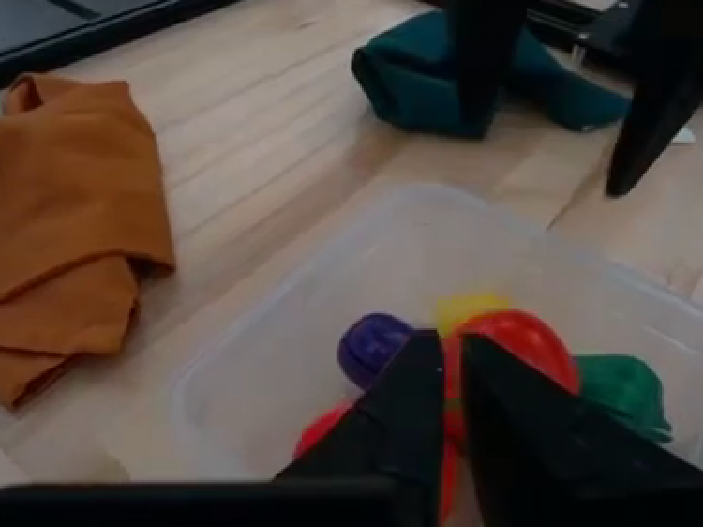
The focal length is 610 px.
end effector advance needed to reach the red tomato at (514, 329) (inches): 4.2
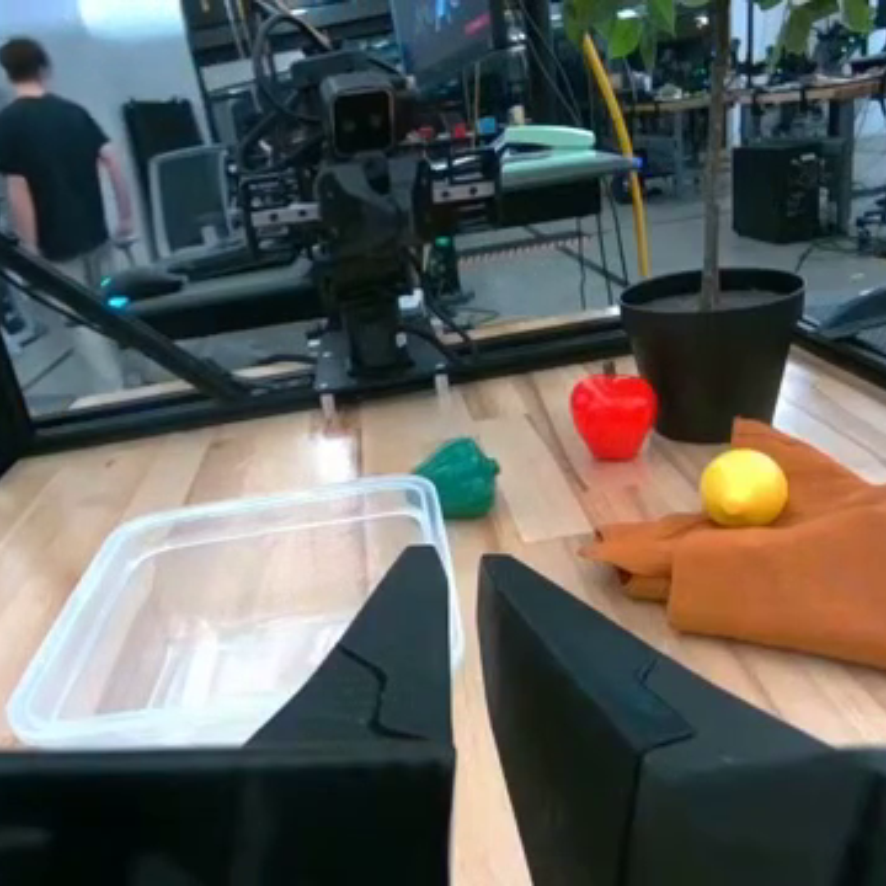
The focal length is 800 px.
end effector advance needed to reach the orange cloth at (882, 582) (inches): 7.7
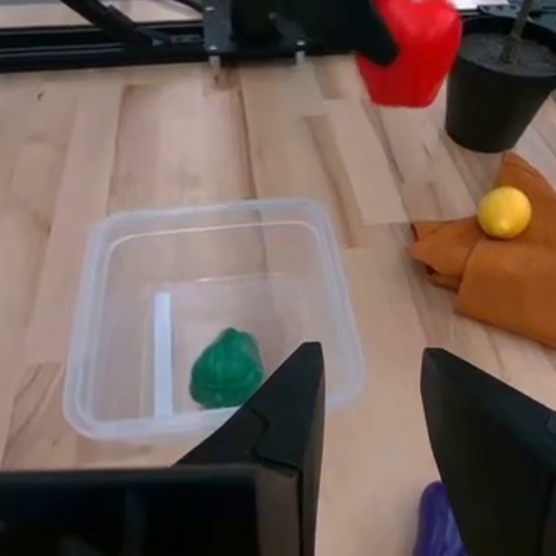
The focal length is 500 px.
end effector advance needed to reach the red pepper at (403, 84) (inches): 7.1
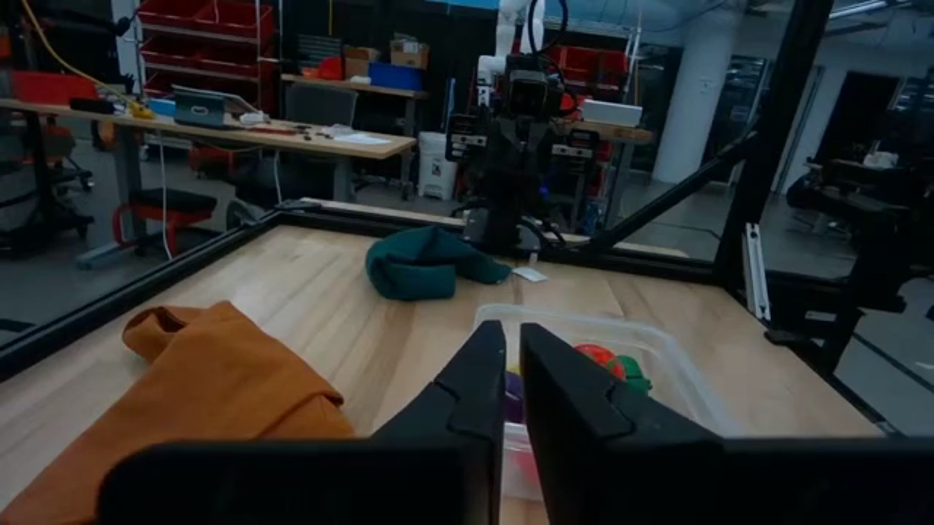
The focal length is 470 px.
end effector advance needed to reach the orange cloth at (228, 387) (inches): 7.4
